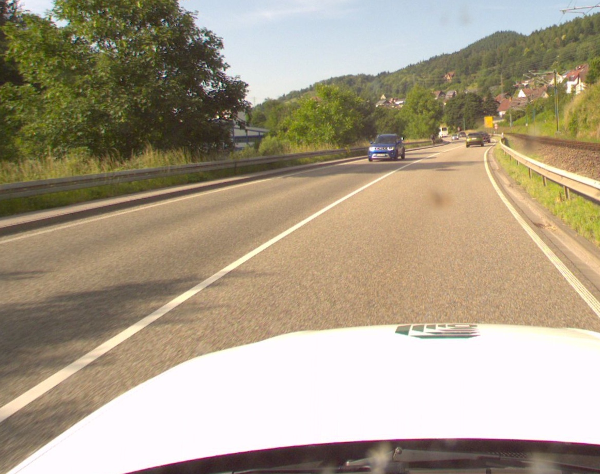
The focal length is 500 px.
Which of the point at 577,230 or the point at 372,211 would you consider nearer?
the point at 577,230

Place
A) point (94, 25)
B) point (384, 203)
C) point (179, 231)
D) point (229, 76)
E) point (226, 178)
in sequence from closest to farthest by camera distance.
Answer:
point (179, 231), point (384, 203), point (226, 178), point (94, 25), point (229, 76)

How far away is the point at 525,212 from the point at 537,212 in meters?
0.29

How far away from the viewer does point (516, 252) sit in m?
5.89

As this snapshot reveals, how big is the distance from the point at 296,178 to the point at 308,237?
9.71 meters

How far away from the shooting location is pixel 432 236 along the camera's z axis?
7095mm

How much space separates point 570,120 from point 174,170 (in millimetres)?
36975

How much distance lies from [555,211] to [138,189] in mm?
10835

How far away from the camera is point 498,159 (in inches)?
885

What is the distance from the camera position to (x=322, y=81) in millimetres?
36733

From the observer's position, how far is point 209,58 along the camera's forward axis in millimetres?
18994

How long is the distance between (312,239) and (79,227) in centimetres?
395

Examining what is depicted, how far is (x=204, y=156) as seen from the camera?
1903 centimetres

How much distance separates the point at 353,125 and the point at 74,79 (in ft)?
73.1

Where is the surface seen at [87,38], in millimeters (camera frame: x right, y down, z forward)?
(-7054, -6755, 18513)

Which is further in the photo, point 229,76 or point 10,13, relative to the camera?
point 229,76

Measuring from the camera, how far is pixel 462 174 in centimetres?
1658

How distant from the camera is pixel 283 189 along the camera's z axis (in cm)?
1399

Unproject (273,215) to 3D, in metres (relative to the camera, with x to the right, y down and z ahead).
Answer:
(-0.43, -0.41, 9.76)

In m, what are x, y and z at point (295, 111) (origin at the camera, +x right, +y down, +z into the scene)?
(-0.30, -8.89, 36.45)

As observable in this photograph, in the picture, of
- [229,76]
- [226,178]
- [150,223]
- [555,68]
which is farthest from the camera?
[555,68]

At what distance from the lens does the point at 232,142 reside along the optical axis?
956 inches

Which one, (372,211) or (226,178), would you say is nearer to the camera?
(372,211)
